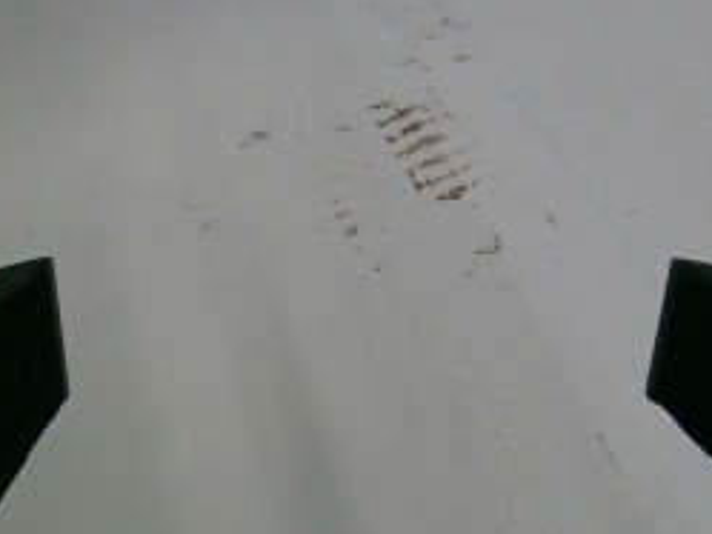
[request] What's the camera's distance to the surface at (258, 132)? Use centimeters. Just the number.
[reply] 32.2
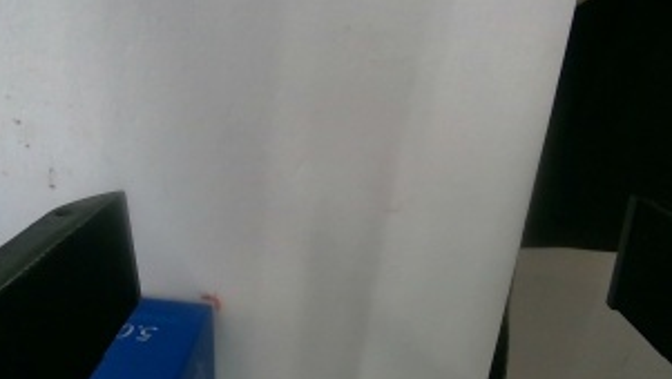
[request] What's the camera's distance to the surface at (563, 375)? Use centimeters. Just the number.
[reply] 103.5
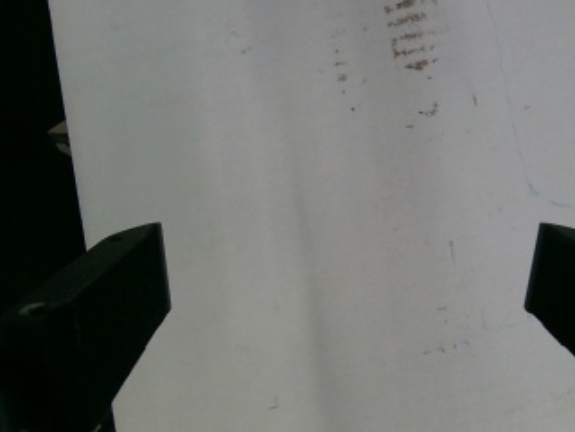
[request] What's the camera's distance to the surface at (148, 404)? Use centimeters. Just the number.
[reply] 25.6
